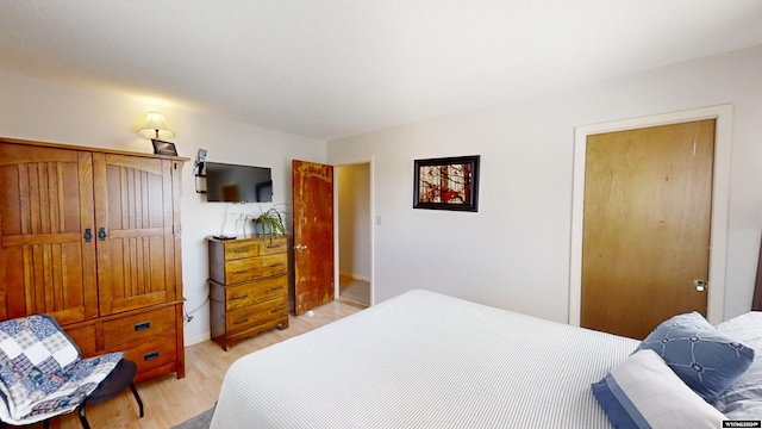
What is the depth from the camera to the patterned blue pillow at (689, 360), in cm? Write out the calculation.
Opposite edges: (657, 325), (736, 380)
Actual size across the view ~ 29.5 cm
Apparent size = sqrt((736 - 657)**2 + (380 - 325)**2) = 96 px
Focal length ~ 280 px
Distance = focal length * actual size / apparent size = 280 * 29.5 / 96 = 86.0 cm
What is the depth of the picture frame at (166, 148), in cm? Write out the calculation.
Opposite edges: (152, 146), (176, 149)
Actual size across the view ~ 20.5 cm
Apparent size = sqrt((176 - 152)**2 + (149 - 146)**2) = 24 px
Distance = focal length * actual size / apparent size = 280 * 20.5 / 24 = 239.2 cm
